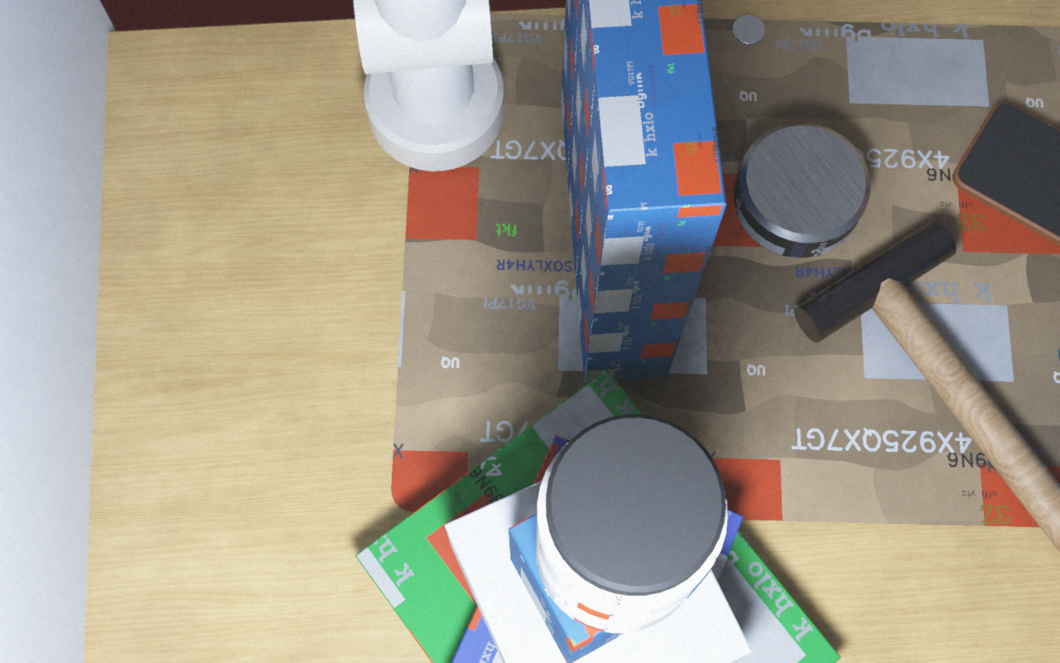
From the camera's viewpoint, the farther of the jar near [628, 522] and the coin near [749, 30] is the coin.
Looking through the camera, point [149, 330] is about 0.896 metres away.
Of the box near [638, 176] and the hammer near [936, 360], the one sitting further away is the hammer.
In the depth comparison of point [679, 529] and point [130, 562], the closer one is point [679, 529].
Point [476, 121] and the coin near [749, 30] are 0.210 metres apart.
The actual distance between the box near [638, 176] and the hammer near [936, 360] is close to 0.325 metres.
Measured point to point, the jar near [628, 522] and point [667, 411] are 0.364 metres apart.
